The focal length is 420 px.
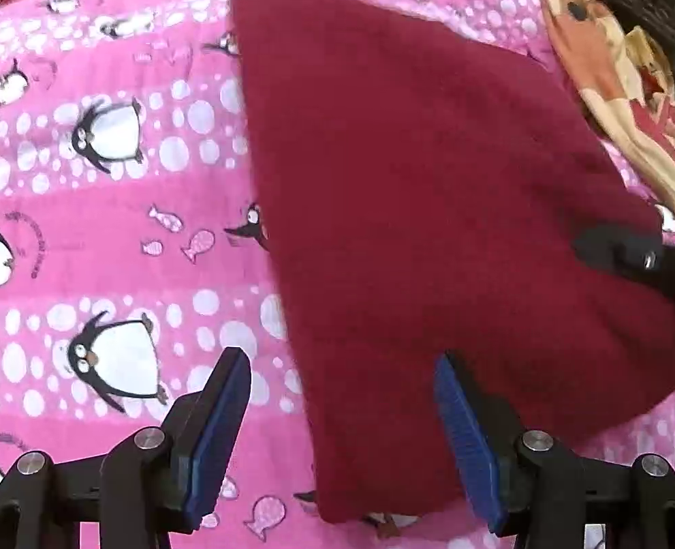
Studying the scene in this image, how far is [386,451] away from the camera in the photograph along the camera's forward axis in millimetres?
137

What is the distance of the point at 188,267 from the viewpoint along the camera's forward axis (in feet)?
0.698

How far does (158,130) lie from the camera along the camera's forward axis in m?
0.233

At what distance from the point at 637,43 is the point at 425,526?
668 millimetres

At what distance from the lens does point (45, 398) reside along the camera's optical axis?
6.58 inches

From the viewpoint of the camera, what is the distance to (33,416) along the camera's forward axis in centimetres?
16.1

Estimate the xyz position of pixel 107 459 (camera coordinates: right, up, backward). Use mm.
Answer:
(-46, -37, -69)

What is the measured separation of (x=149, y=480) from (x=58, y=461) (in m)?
0.138

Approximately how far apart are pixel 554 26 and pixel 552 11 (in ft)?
0.076

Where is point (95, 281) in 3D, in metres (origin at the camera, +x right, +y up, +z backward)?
(-0.132, -0.005, -0.202)

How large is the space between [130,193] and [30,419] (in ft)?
0.459

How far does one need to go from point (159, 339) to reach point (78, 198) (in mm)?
108

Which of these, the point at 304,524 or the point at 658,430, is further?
the point at 658,430

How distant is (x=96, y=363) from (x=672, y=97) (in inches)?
27.93

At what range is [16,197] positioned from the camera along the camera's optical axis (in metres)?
0.212

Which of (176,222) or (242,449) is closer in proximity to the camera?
(242,449)

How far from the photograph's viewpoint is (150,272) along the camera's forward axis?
20.9 cm

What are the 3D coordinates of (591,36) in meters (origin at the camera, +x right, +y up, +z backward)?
(0.300, 0.277, -0.369)

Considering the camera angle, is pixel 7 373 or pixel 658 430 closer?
pixel 7 373

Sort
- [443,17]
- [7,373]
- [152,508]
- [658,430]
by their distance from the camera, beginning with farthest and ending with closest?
1. [443,17]
2. [658,430]
3. [7,373]
4. [152,508]

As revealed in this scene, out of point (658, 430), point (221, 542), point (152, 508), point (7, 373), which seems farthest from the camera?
point (658, 430)

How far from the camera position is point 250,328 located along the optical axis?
20.2 centimetres

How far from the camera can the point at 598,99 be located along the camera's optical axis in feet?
1.188
